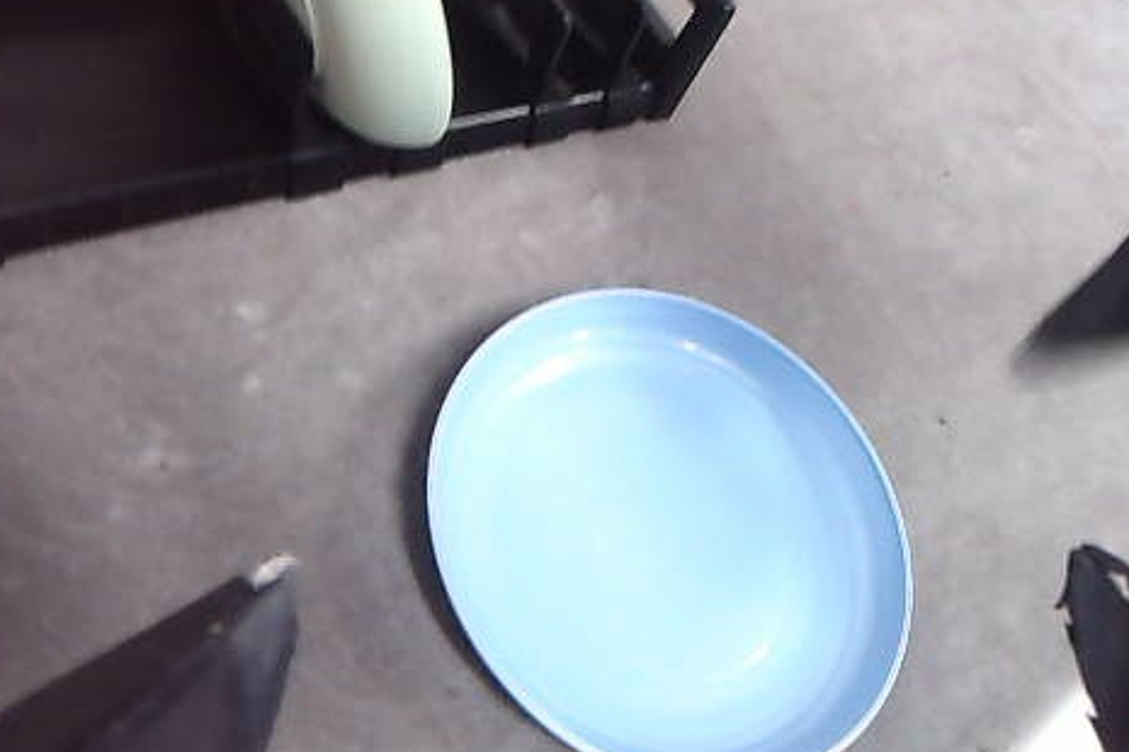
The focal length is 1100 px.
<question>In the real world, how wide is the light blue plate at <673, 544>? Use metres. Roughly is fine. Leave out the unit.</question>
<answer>0.20</answer>
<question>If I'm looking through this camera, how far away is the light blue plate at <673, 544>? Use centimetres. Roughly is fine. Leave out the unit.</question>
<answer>43</answer>
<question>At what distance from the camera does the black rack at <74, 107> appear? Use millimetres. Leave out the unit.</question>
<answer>418</answer>
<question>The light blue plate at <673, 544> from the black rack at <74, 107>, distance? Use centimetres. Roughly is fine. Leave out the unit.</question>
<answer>28</answer>
